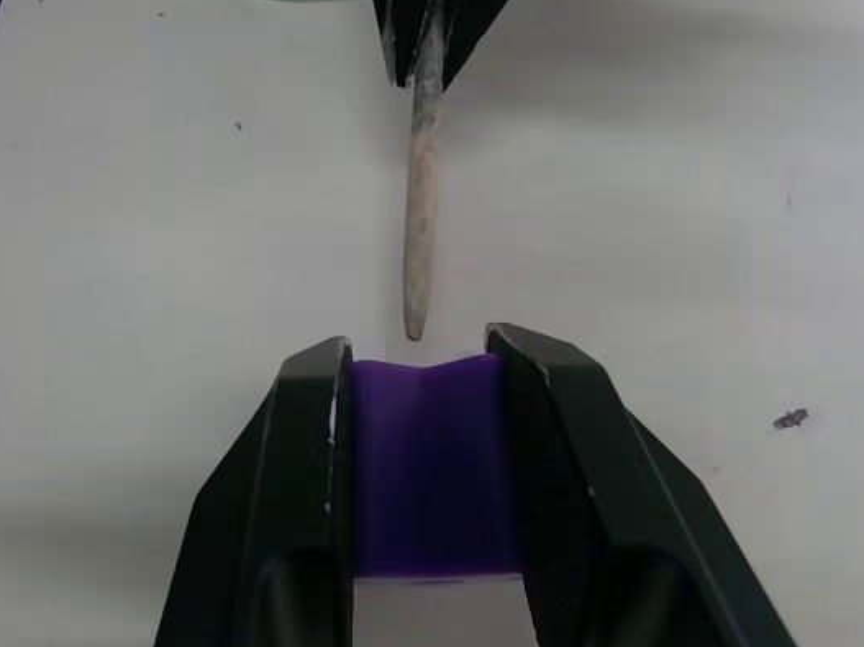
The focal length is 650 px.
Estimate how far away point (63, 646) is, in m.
0.100
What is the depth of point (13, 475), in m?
0.107
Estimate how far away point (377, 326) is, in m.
0.118
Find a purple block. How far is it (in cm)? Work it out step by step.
Position in the image: (433, 456)
Edge pixels: (428, 367), (439, 580)
Size in the image = sqrt((439 - 428)^2 + (580 - 367)^2) = 213 px
True size ≈ 2.6 cm
Depth = focal length * true size / size in the image = 650 * 2.6 / 213 = 7.9 cm
